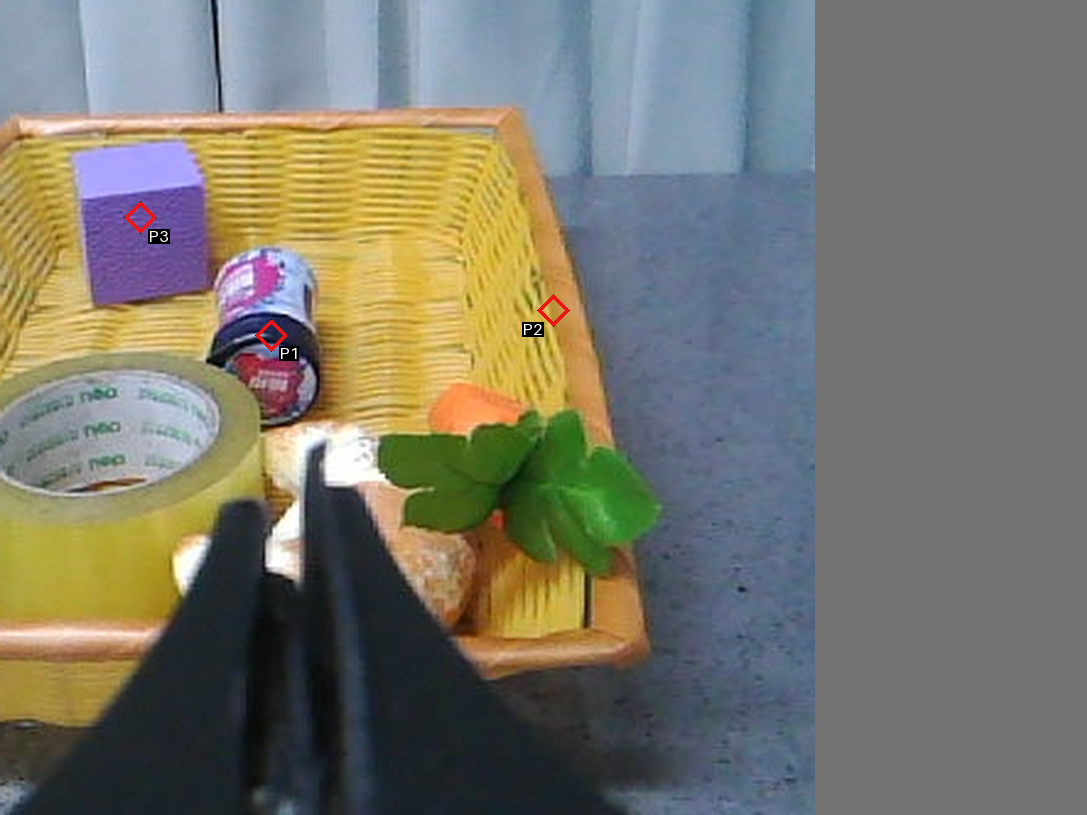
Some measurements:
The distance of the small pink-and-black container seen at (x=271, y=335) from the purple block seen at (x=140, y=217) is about 12.2 cm.
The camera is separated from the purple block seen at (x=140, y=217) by 58.2 cm.
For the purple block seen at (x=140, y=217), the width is 5.9 cm.
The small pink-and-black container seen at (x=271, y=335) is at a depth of 49.1 cm.
